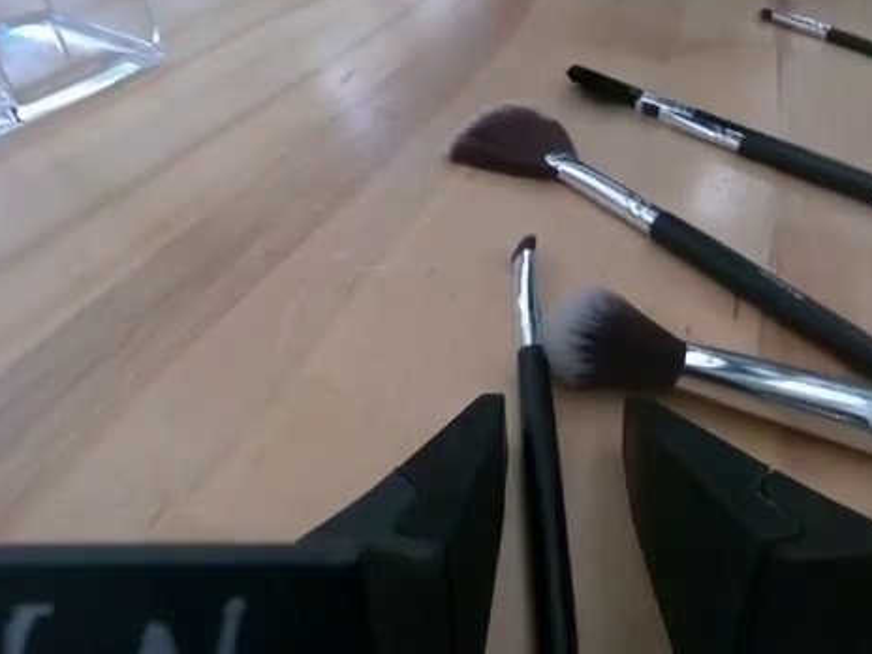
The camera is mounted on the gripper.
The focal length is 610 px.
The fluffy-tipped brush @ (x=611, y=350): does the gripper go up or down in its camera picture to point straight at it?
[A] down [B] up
B
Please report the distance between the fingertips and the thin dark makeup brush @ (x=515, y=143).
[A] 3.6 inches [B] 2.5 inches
A
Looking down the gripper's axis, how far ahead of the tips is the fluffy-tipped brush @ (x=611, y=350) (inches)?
0.4 inches
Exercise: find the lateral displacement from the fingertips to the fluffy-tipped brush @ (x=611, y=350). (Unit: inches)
right by 0.3 inches
